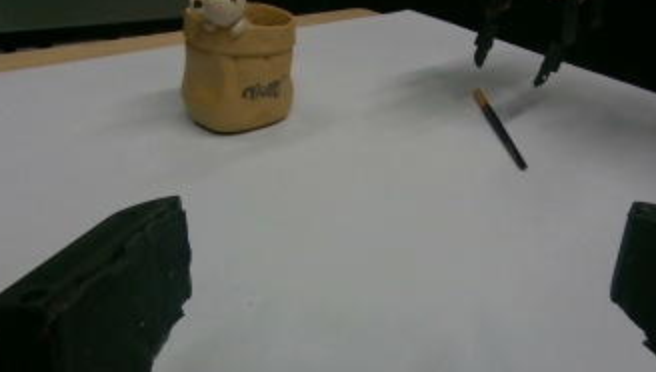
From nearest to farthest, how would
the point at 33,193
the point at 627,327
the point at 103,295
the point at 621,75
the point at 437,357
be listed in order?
the point at 103,295 < the point at 437,357 < the point at 627,327 < the point at 33,193 < the point at 621,75

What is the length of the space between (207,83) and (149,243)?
25.0cm

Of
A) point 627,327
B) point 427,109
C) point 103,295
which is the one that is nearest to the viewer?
point 103,295

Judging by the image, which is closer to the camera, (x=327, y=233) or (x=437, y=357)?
(x=437, y=357)

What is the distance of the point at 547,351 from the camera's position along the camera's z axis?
19.3cm

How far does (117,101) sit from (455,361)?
0.31 m

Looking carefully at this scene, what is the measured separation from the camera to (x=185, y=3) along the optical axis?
1.77 metres

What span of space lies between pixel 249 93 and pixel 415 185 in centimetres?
13.4

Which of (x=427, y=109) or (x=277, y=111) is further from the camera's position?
(x=427, y=109)

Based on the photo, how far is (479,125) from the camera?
1.285ft

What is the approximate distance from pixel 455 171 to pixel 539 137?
0.410 ft

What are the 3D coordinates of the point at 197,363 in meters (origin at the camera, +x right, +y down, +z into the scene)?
(-0.052, 0.071, 0.174)

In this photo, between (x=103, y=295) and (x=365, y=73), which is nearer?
(x=103, y=295)

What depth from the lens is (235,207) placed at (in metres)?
0.26

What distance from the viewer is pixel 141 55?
437mm

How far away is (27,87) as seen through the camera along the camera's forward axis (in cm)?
35.5

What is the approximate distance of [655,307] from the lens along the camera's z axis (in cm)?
7.2

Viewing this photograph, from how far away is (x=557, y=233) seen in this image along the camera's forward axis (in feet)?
0.88

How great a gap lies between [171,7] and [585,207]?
1.80m

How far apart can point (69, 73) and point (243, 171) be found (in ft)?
0.68

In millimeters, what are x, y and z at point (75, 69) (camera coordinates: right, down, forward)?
(-219, -101, 393)

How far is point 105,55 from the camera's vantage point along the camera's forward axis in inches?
18.90

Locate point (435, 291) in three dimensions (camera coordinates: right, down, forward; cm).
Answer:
(5.5, 5.4, 21.8)
